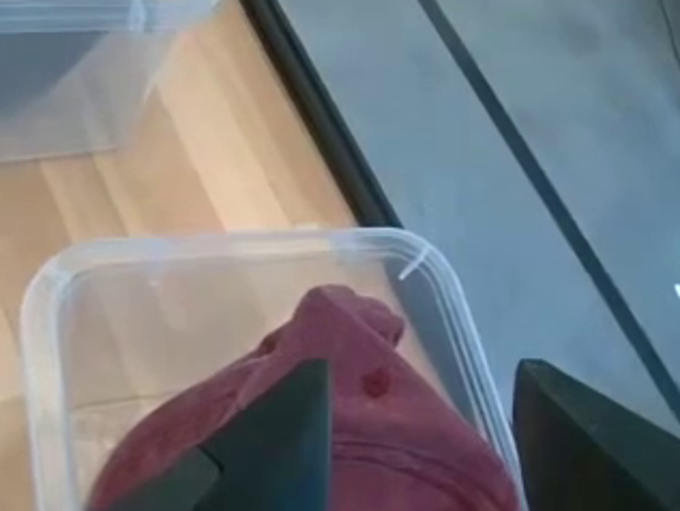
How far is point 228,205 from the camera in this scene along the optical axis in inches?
18.85

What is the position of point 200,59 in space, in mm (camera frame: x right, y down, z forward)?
(-102, -144, 521)

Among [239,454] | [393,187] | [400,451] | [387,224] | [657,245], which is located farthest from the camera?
[657,245]

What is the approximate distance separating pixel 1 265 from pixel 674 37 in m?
2.775

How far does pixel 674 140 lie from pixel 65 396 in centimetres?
244.2

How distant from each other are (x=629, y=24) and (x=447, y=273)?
8.373 feet

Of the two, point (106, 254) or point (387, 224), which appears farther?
point (387, 224)

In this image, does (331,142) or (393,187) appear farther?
(393,187)

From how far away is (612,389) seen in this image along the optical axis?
1.707m

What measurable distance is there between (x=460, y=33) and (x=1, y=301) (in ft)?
6.286

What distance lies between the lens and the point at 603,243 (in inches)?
76.40

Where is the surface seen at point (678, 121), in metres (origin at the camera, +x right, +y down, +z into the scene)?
(1.171, -0.463, 2.373)

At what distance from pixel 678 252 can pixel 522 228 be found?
0.587m

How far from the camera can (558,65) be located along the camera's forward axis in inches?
87.78

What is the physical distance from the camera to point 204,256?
11.37 inches

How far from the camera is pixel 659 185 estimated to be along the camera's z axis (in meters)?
2.168

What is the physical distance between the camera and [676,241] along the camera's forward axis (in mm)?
2077

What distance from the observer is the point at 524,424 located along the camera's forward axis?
0.332 feet

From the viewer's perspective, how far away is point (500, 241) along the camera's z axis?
1781 mm

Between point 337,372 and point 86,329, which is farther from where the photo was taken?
point 86,329

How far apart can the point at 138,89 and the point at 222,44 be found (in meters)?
0.161

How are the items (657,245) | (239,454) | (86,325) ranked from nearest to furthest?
(239,454), (86,325), (657,245)

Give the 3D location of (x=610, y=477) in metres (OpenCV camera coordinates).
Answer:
(0.029, 0.024, 0.073)
